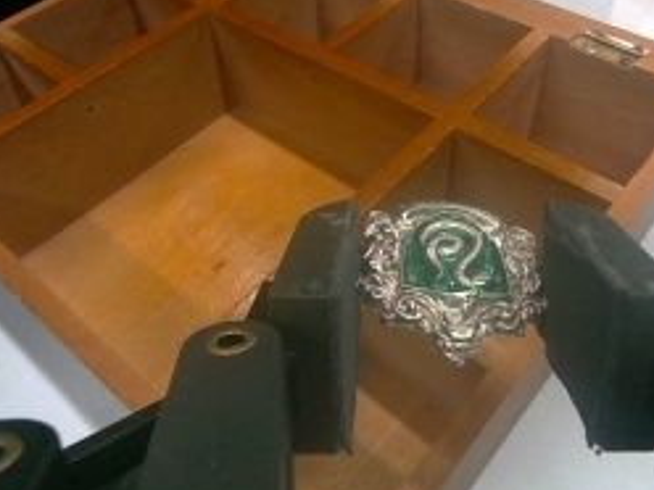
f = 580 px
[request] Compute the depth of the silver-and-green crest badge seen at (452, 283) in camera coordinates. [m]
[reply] 0.088 m from the camera.
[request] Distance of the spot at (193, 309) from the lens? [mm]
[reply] Roughly 218 mm.
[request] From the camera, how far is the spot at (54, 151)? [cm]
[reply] Roughly 23.3 cm.
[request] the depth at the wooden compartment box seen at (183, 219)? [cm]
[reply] Close to 24.7 cm.
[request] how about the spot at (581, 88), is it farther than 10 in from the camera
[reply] No.
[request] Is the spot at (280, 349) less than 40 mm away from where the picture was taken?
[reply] No.
